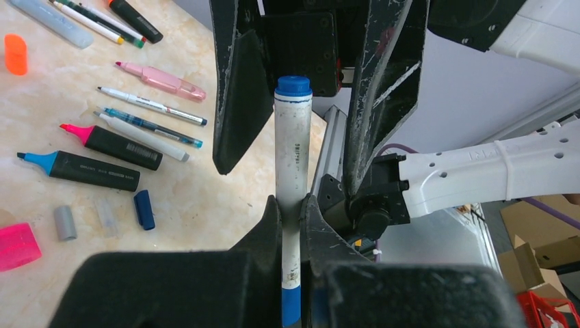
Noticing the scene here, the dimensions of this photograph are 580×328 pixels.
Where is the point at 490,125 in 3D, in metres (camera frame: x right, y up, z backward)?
(0.419, 0.083, -0.629)

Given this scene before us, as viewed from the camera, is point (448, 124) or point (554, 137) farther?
point (448, 124)

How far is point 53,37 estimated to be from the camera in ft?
1.14

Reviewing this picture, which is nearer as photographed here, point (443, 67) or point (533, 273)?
point (443, 67)

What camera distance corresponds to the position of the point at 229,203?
1.244 ft

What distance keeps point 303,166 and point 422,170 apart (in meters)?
0.25

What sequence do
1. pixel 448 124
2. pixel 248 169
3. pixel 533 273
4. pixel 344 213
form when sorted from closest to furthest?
pixel 344 213 < pixel 248 169 < pixel 448 124 < pixel 533 273

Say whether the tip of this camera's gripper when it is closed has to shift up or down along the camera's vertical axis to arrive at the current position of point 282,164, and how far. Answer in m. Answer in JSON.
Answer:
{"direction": "up", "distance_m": 0.019}

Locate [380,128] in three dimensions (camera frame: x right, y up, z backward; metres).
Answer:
(0.043, 0.018, -0.148)

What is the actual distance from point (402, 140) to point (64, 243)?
64.1 cm

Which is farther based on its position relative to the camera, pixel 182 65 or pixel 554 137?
pixel 182 65

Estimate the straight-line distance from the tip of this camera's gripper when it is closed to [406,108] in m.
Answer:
0.08

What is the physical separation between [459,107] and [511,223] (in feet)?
11.22

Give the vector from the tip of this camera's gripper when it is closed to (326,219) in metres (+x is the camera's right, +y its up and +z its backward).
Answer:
(0.046, -0.061, -0.283)

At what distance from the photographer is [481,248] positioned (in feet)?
2.45

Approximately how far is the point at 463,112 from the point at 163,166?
1.935 ft

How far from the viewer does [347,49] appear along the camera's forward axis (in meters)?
0.17

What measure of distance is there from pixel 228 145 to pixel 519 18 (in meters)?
0.21

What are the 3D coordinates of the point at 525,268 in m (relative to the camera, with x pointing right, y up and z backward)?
(1.839, -0.831, -2.328)

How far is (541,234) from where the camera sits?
9.720 ft

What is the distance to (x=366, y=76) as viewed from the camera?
117 mm

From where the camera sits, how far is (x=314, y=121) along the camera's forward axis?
59.7 cm

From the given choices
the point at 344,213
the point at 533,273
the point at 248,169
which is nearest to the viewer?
the point at 344,213

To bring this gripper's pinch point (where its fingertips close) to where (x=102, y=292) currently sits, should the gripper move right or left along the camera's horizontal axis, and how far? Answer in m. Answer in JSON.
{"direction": "left", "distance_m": 0.021}

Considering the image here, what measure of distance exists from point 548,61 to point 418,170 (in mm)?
156

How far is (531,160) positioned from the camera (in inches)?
11.44

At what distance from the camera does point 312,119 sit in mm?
599
